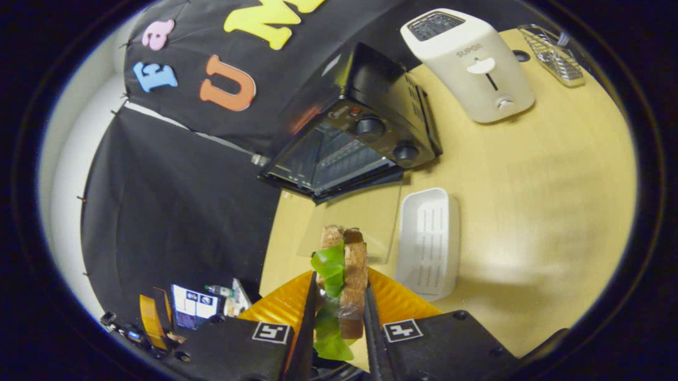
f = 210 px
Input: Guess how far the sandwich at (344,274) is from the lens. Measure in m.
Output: 0.110 meters
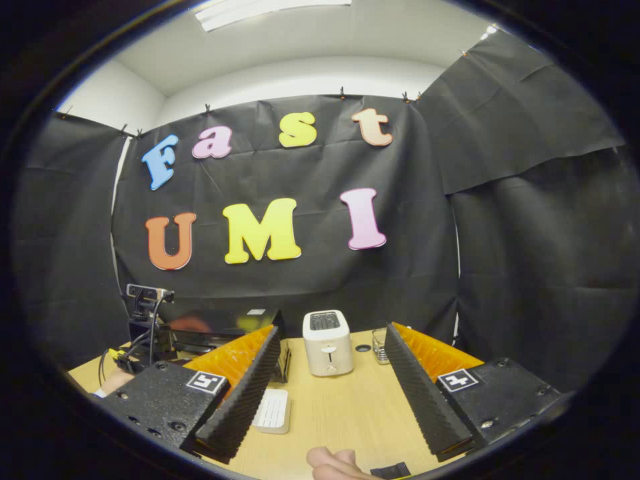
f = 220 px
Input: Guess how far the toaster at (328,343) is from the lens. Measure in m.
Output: 0.492 meters
